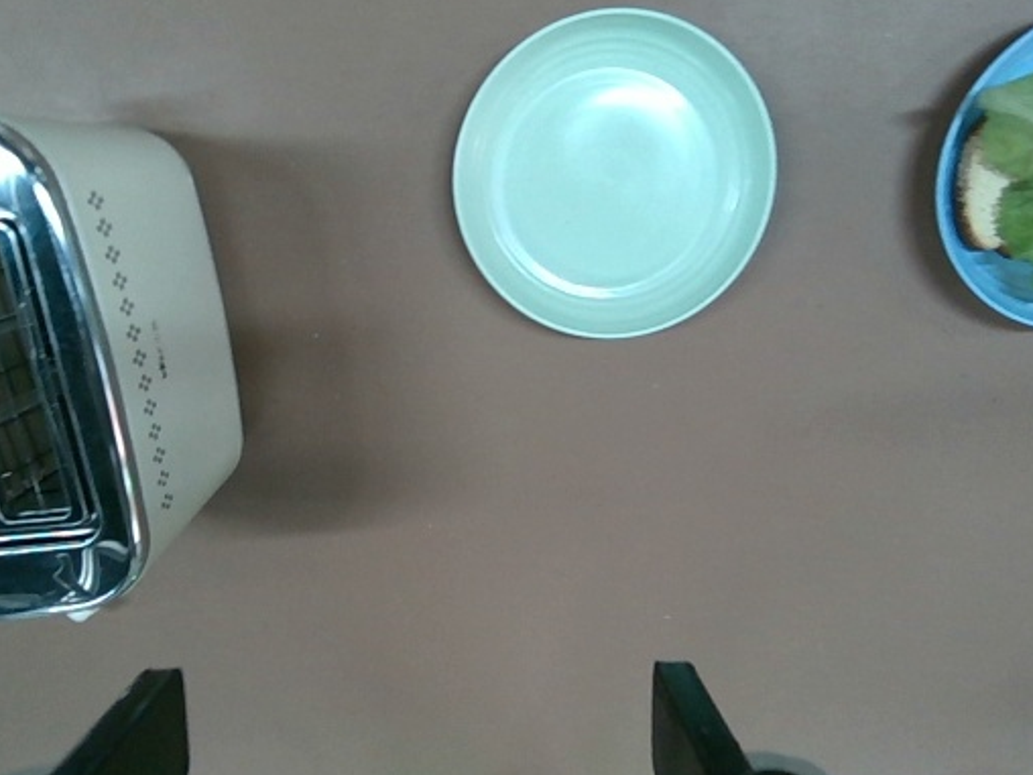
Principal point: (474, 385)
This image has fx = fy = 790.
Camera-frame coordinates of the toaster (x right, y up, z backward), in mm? (-193, 62, -350)
